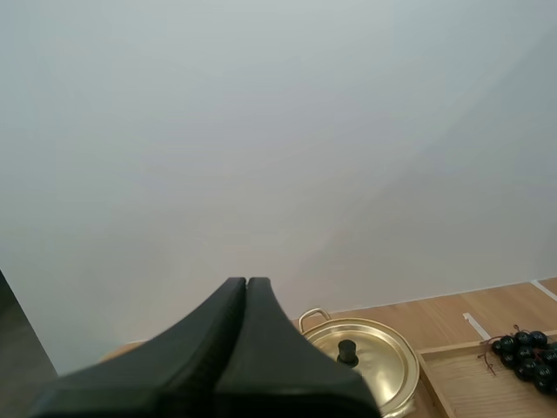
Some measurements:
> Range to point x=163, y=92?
approximately 19.4 in
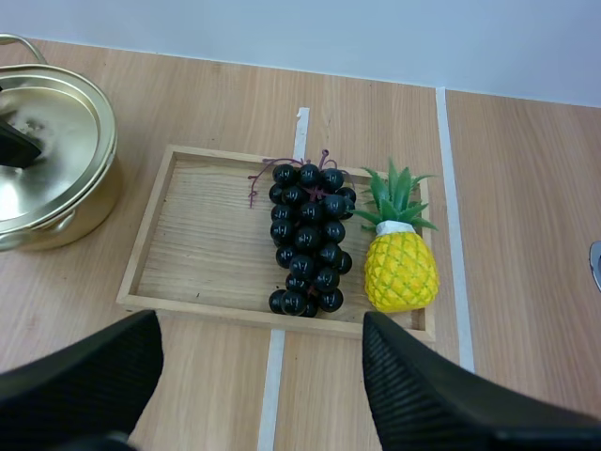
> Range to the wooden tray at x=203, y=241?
approximately 13.2 in
